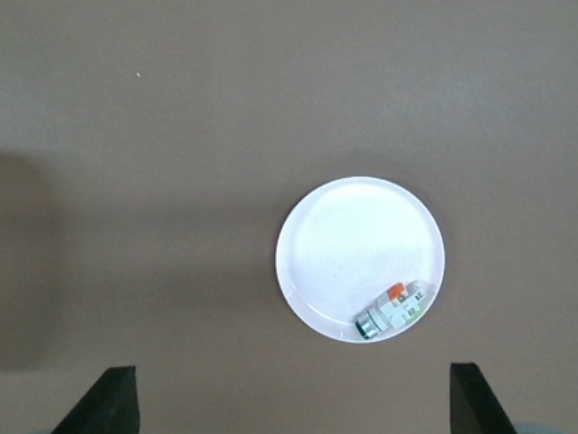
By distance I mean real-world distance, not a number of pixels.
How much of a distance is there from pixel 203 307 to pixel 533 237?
380mm

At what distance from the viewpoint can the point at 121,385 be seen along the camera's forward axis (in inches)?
5.69

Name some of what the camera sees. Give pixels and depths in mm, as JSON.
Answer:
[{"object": "white plate", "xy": [348, 248], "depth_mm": 592}]

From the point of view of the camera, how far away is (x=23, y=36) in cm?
59.6

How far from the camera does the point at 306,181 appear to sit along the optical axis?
589mm

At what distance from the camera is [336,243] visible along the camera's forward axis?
59.2cm

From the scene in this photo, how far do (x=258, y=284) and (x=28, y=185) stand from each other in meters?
0.28

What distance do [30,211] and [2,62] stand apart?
6.69 inches

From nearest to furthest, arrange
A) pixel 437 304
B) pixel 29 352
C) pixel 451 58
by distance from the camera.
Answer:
pixel 451 58, pixel 437 304, pixel 29 352

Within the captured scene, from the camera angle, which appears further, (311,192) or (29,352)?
(29,352)

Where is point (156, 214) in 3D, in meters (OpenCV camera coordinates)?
(-0.148, -0.004, 0.610)

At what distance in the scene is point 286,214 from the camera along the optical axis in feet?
1.96

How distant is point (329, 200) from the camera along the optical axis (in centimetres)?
58.4

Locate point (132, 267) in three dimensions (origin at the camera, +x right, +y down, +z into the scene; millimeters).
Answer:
(-177, 57, 621)

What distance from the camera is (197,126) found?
23.32 inches

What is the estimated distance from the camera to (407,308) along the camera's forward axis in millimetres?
561

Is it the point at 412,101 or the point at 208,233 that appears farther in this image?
the point at 208,233

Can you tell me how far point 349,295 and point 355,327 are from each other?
0.120 ft
